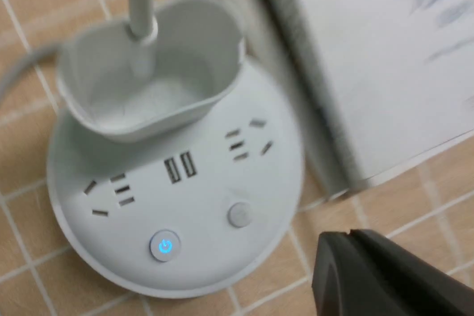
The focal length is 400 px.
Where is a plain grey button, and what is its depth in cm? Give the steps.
Location: (240, 214)
Endpoints: (237, 203), (240, 227)
Size in the image = √((240 − 237)² + (227 − 203)²) = 24 px
True size ≈ 1.3 cm
Distance = focal length × true size / size in the image = 400 × 1.3 / 24 = 21.7 cm
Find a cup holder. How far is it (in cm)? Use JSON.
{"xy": [148, 83], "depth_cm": 20.4}
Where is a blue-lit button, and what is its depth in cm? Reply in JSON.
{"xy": [165, 246], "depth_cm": 21.0}
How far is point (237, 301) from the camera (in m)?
0.247
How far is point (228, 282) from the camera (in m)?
0.220
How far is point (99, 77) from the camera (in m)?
0.182
